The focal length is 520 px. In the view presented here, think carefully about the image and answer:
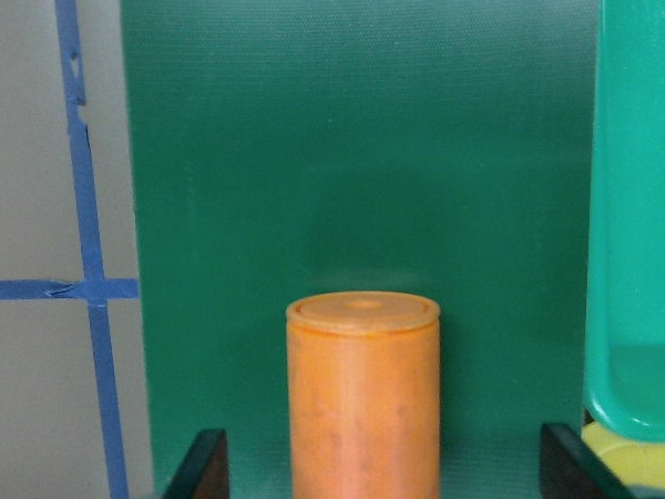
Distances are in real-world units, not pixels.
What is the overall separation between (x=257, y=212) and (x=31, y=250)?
0.151 metres

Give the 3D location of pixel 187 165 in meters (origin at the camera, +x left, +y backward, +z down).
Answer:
(0.047, -0.169, -0.027)

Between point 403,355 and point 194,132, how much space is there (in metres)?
0.097

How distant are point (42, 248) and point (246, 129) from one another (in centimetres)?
14.9

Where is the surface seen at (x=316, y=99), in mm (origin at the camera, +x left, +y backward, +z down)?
(5, -163, -47)

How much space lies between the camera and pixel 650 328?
0.225m

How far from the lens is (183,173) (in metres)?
0.169

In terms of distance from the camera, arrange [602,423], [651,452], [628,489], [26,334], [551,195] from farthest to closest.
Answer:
[26,334], [651,452], [602,423], [551,195], [628,489]

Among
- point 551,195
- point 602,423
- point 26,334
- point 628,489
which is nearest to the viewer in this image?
point 628,489

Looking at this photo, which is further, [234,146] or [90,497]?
[90,497]

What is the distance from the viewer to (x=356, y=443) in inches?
5.33

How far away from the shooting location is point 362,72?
0.528 ft

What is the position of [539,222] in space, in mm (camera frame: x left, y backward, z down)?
(-65, -162, -9)

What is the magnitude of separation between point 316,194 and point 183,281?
0.175 ft

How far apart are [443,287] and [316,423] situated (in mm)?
60

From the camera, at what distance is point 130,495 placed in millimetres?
267

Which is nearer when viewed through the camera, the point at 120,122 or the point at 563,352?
the point at 563,352

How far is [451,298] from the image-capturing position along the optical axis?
16.7cm

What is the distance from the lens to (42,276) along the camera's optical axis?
256 millimetres

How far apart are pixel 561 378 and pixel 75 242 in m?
0.221

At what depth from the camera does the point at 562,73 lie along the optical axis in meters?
0.156

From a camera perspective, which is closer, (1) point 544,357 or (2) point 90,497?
(1) point 544,357

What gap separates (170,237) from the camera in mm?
172
